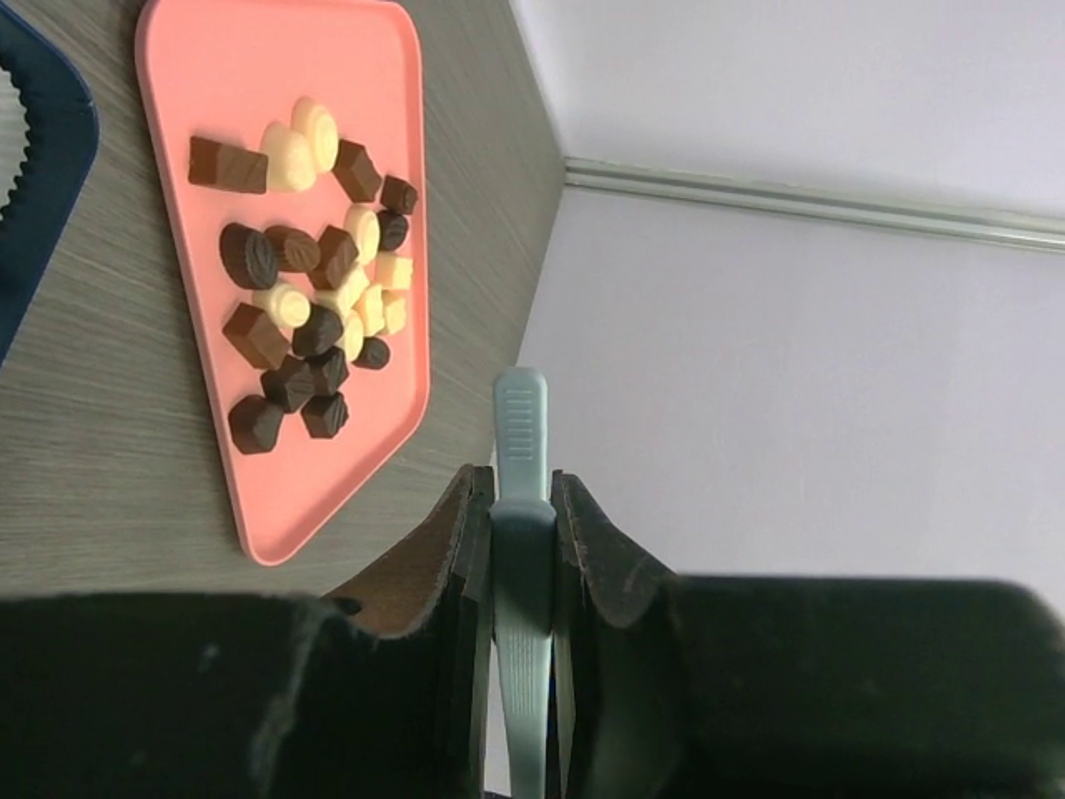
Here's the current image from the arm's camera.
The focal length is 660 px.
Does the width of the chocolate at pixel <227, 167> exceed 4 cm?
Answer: No.
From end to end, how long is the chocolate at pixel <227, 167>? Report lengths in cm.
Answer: 3.4
